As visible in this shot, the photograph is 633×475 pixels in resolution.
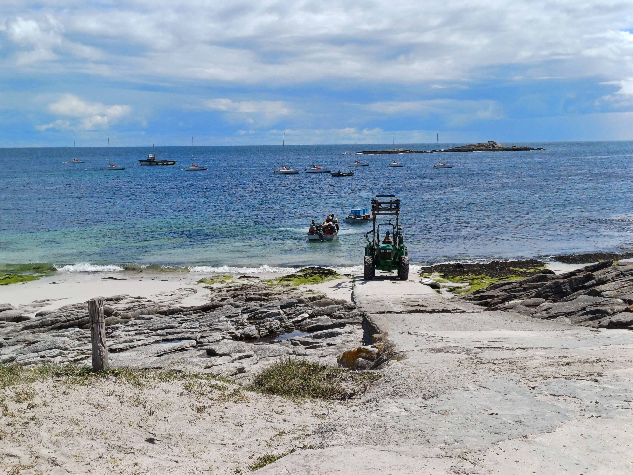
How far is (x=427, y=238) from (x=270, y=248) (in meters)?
9.57

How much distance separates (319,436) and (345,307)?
31.7ft

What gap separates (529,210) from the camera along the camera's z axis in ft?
150

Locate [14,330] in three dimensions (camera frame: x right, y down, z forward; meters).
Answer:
(-8.70, 2.69, 16.12)

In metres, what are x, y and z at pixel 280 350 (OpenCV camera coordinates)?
(-0.85, 2.66, 13.15)

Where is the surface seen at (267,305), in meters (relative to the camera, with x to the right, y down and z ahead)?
(-1.55, 2.15, 17.75)

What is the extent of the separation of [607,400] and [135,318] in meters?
13.8

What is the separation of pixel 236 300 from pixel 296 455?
12917 mm

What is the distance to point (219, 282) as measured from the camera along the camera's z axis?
76.8 feet

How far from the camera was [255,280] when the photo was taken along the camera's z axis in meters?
24.2

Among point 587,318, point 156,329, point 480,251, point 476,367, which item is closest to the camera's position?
point 476,367

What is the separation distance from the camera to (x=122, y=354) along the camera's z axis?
13.5 meters

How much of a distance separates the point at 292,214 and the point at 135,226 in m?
12.5

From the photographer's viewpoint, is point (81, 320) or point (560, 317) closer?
point (560, 317)

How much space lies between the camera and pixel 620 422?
22.0 feet

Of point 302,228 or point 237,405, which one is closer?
point 237,405

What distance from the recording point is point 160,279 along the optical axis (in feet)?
81.1

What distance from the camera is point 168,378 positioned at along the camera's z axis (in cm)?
905

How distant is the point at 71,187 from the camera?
75562 millimetres

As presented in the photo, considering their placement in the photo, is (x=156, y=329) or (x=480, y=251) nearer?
(x=156, y=329)

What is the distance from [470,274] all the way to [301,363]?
14133 mm

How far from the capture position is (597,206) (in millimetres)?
47656

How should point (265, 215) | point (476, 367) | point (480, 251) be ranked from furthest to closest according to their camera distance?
point (265, 215) > point (480, 251) > point (476, 367)
